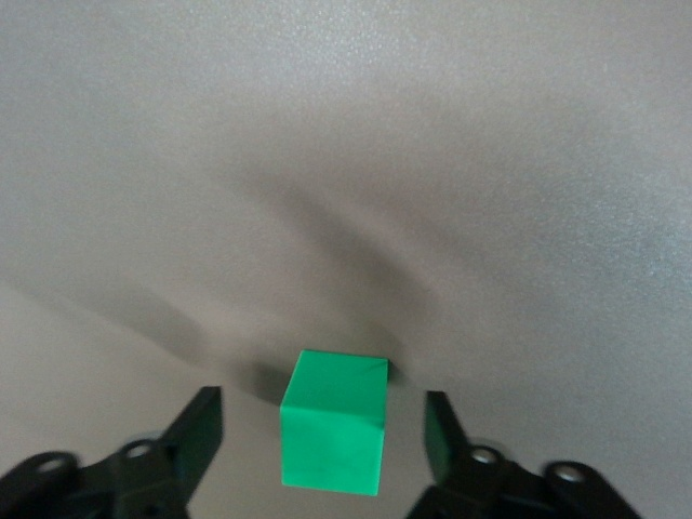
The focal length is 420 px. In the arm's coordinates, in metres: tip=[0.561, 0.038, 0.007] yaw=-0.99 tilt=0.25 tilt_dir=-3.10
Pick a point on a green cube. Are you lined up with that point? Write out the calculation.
Green cube: pixel (335, 399)
Spot straight below the gripper: (323, 422)
Error right in the picture ≈ 0.010 m
Error up in the picture ≈ 0.029 m
Picture right, in the arm's axes = (cos(yaw), sin(yaw)) = (cos(-0.99), sin(-0.99)) = (0.549, -0.836)
Picture up, in the arm's axes = (-sin(yaw), cos(yaw)) = (0.836, 0.549)
Move = error right × picture right + error up × picture up = 0.010 × (0.549, -0.836) + 0.029 × (0.836, 0.549) = (0.030, 0.008) m
Target = tip + move = (0.561, 0.038) + (0.030, 0.008) = (0.591, 0.046) m
Length of the move = √(0.030² + 0.008²) = 0.031 m
Lined up (within 0.02 m)? 0.031 ≥ 0.02, so no
